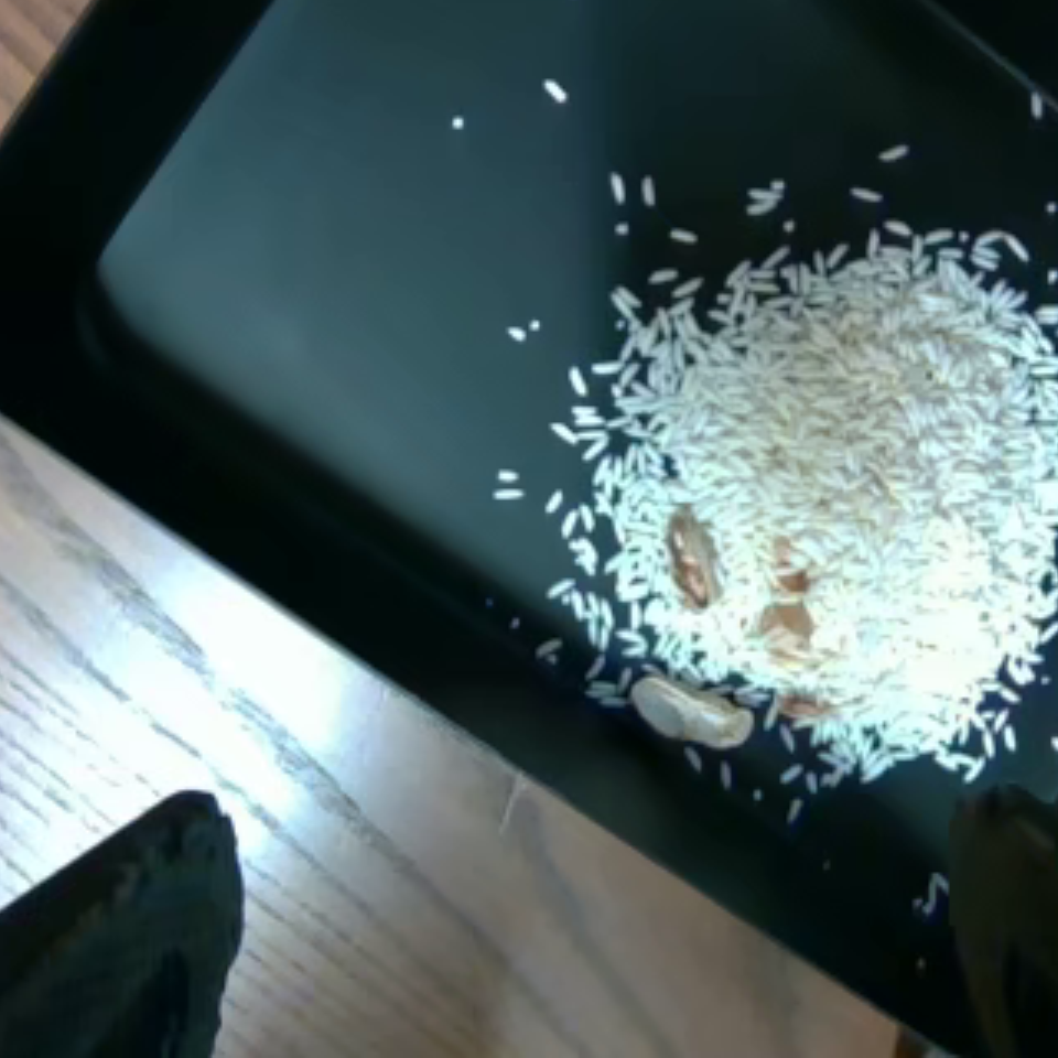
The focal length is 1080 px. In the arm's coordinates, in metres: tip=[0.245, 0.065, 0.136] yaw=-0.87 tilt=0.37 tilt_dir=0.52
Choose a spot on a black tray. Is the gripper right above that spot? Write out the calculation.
Black tray: at (243, 262)
Where the gripper would land: (536, 554)
Error right in the image ≈ -0.064 m
Error up in the image ≈ 0.063 m
Image right, in the arm's axes = (cos(yaw), sin(yaw)) = (cos(-0.87), sin(-0.87)) = (0.645, -0.764)
Image up, in the arm's axes = (-sin(yaw), cos(yaw)) = (0.764, 0.645)
Move = error right · image right + error up · image up = -0.064 · (0.645, -0.764) + 0.063 · (0.764, 0.645) = (0.007, 0.090) m
New position = tip + move = (0.245, 0.065) + (0.007, 0.090) = (0.252, 0.155) m
Length of the move = √(0.007² + 0.090²) = 0.090 m
Lined up (within 0.02 m)? 0.090 ≥ 0.02, so no
